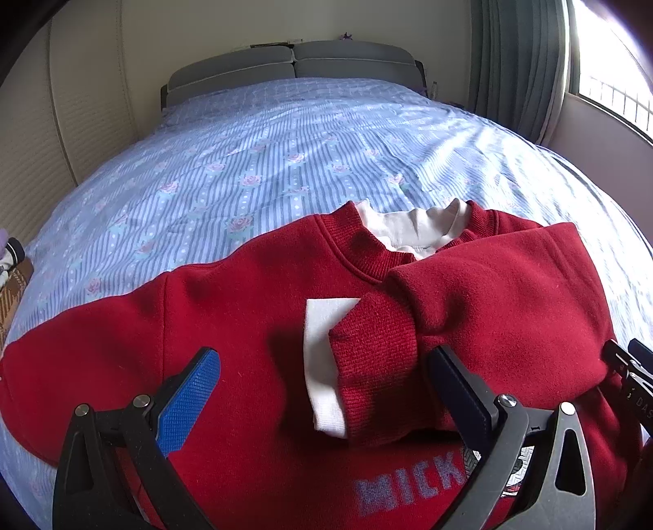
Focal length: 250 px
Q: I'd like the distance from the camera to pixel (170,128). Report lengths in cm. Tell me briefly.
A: Pixel (170,128) sits about 84.4 cm away.
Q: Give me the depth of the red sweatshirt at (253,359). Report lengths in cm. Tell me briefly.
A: Somewhere near 12.2 cm.
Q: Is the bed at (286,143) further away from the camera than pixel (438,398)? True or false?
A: true
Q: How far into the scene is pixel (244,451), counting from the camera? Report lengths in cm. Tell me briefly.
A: Estimated at 9.1 cm.
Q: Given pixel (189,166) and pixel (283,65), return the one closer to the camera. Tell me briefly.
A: Pixel (189,166) is closer.
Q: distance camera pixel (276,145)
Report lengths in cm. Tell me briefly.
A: Its depth is about 32.2 cm.
